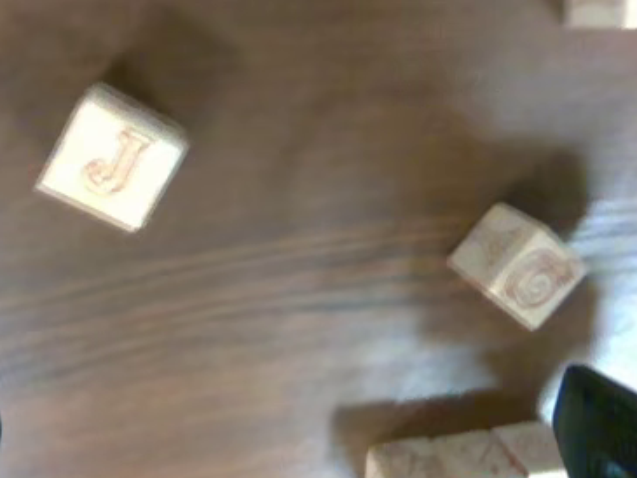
From this photo, how wide is the scattered blocks (inches)? Number only. -> 1.6
